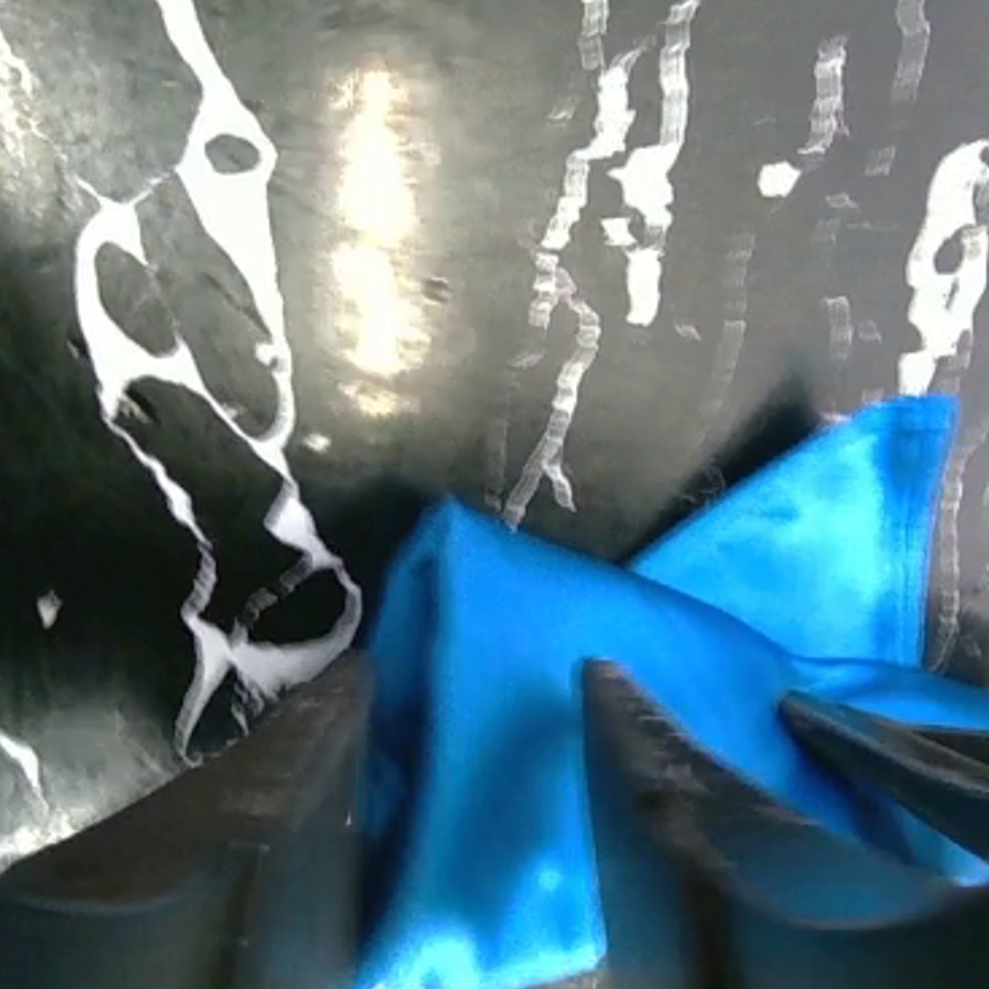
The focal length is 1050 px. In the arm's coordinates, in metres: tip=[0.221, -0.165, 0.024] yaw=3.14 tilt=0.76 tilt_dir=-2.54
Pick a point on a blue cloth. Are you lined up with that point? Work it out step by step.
Blue cloth: pixel (793, 583)
Going straight down, the gripper lands at: (475, 676)
Error right in the image ≈ 0.090 m
Error up in the image ≈ -0.019 m (measured in the arm's xy plane; from this camera angle, the point appears above the landing spot)
Image right, in the arm's axes = (cos(yaw), sin(yaw)) = (cos(3.14), sin(3.14)) = (-1.000, 0.002)
Image up, in the arm's axes = (-sin(yaw), cos(yaw)) = (-0.002, -1.000)
Move = error right * image right + error up * image up = 0.090 * (-1.000, 0.002) + (-0.019) * (-0.002, -1.000) = (-0.090, 0.019) m
Target = tip + move = (0.221, -0.165) + (-0.090, 0.019) = (0.131, -0.146) m
Distance to move = sqrt((-0.090)^2 + 0.019^2) = 0.092 m
Lined up (within 0.02 m)? 0.092 >= 0.02, so no
